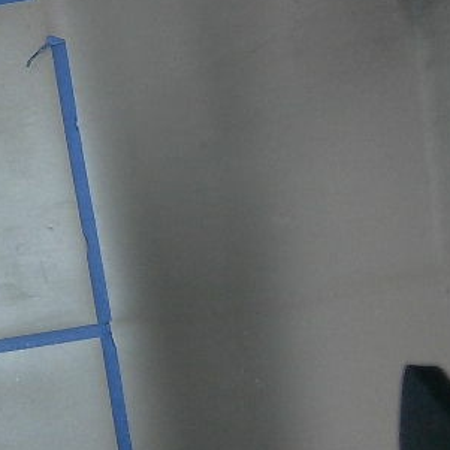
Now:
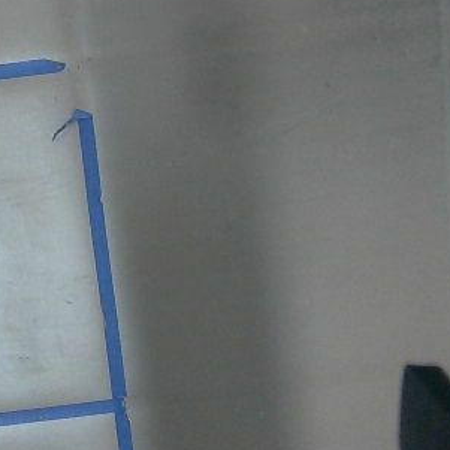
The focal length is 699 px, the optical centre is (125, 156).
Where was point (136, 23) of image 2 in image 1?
out of view
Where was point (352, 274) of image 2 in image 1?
[329, 190]
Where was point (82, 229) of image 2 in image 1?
[61, 155]
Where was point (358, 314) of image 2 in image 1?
[337, 231]
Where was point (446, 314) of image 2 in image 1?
[426, 228]
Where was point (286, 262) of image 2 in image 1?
[263, 180]
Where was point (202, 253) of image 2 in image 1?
[179, 174]
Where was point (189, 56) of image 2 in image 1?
out of view
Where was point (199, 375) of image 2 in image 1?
[182, 298]
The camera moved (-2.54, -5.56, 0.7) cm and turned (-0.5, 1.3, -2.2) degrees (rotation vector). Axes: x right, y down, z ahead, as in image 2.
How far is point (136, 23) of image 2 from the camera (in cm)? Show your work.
Same point in image 1: out of view, so can't triangulate
Depth ≈ 44.4 cm
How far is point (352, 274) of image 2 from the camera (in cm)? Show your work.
Same point in image 1: (329, 190)
Lens distortion: small
Corrected for the turn = (329, 190) rotated by (0.5, -1.3, 2.2) degrees = (310, 191)
Shift in y = 191 - 274 = -83 px
Pixels from centre = 191 - 156 = 35 px
Depth = (focal length · move down - pixels from centre · move ahead) / shift = (699 · (-5.56) - 35 · 0.7) / (-83) = (-3886.44 - 24.5) / (-83) = -3910.94 / (-83) = 47.1 cm
